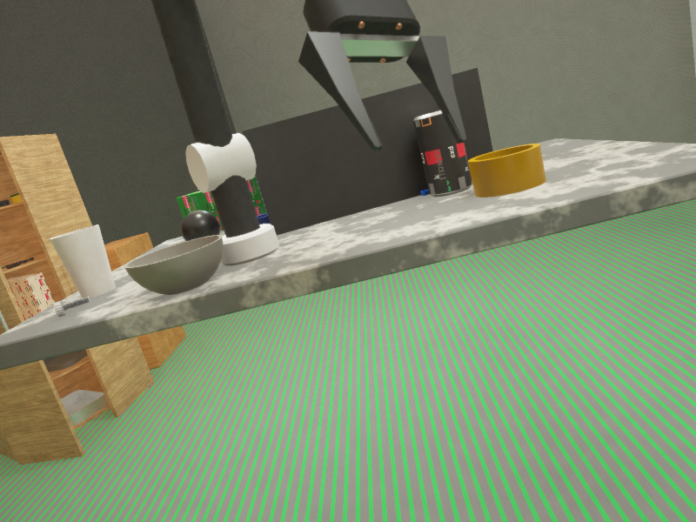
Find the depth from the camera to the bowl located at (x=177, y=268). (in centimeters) 54.6
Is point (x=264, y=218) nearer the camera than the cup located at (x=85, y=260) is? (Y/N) N
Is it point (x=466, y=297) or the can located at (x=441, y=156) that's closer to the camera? can located at (x=441, y=156)
